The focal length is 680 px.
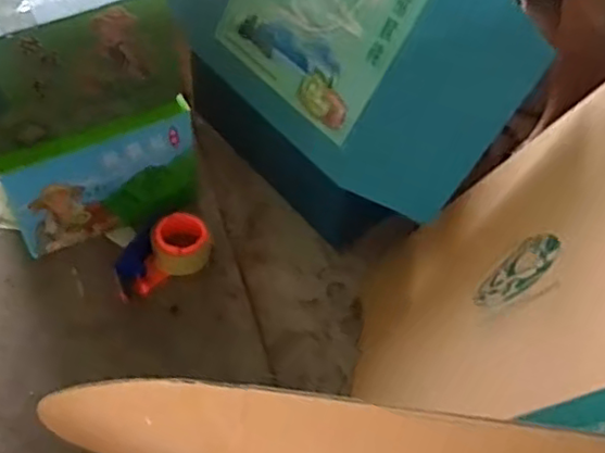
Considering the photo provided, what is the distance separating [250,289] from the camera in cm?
96.7

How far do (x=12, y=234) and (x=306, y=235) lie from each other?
450mm

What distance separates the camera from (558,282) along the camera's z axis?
681 mm

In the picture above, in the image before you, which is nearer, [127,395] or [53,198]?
[127,395]

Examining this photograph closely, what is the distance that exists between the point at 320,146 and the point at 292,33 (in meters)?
0.158

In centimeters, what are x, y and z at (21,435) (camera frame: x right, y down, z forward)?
(-35.3, 26.3, 79.6)

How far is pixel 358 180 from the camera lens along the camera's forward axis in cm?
92.1

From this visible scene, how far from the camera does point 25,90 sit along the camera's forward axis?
79.3cm

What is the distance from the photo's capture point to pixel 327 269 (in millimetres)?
993

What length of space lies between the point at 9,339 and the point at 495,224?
62.4cm

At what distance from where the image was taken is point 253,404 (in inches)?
11.73

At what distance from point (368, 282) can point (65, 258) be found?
43.7cm

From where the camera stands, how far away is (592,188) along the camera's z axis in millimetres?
697

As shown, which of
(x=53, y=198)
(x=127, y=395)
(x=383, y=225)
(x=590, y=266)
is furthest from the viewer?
(x=383, y=225)

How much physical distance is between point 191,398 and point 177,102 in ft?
2.191

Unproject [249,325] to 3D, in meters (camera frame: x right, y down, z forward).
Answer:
(-0.075, 0.137, 0.933)

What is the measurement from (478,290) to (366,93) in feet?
0.943

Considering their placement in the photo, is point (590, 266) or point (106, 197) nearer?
point (590, 266)

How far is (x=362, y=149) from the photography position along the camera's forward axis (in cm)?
91.3

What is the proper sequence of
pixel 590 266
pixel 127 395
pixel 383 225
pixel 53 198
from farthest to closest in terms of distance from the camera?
1. pixel 383 225
2. pixel 53 198
3. pixel 590 266
4. pixel 127 395

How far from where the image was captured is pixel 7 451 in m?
0.785

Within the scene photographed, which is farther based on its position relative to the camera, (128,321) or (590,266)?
(128,321)

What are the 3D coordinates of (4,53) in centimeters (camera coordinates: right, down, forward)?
(-33.8, -19.7, 75.0)
